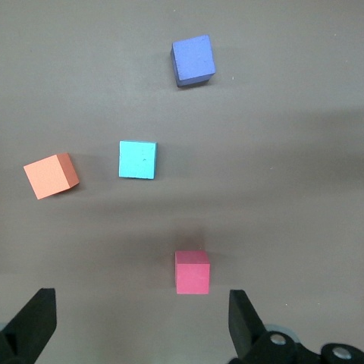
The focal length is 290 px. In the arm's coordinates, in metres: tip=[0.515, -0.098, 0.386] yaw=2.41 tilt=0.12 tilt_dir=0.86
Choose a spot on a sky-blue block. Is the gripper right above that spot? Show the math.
Sky-blue block: pixel (138, 159)
Spot straight below the gripper: (156, 176)
Offset right in the picture ≈ -0.028 m
Offset up in the picture ≈ 0.039 m
Picture right, in the arm's axes = (cos(yaw), sin(yaw)) = (cos(2.41), sin(2.41)) = (-0.744, 0.668)
Picture up, in the arm's axes = (-sin(yaw), cos(yaw)) = (-0.668, -0.744)
Move = offset right · picture right + offset up · picture up = -0.028 · (-0.744, 0.668) + 0.039 · (-0.668, -0.744) = (-0.005, -0.048) m
Target = tip + move = (0.515, -0.098) + (-0.005, -0.048) = (0.510, -0.146) m
Distance to move = √((-0.005)² + (-0.048)²) = 0.048 m
Lined up (within 0.02 m)? 0.048 ≥ 0.02, so no
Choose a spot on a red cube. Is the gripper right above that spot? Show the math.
Red cube: pixel (192, 271)
Spot straight below the gripper: (156, 176)
Offset right in the picture ≈ 0.061 m
Offset up in the picture ≈ -0.161 m
Picture right, in the arm's axes = (cos(yaw), sin(yaw)) = (cos(2.41), sin(2.41)) = (-0.744, 0.668)
Picture up, in the arm's axes = (-sin(yaw), cos(yaw)) = (-0.668, -0.744)
Move = offset right · picture right + offset up · picture up = 0.061 · (-0.744, 0.668) + (-0.161) · (-0.668, -0.744) = (0.062, 0.161) m
Target = tip + move = (0.515, -0.098) + (0.062, 0.161) = (0.577, 0.063) m
Distance to move = √(0.062² + 0.161²) = 0.173 m
Lined up (within 0.02 m)? 0.173 ≥ 0.02, so no
